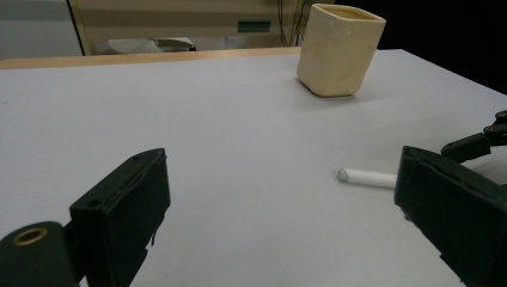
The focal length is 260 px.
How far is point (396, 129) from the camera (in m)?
0.33
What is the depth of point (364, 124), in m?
0.33
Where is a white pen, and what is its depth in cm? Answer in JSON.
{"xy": [372, 178], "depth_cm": 24.2}
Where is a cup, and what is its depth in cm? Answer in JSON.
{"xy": [343, 28], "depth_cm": 30.9}
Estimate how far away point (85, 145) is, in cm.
23.9
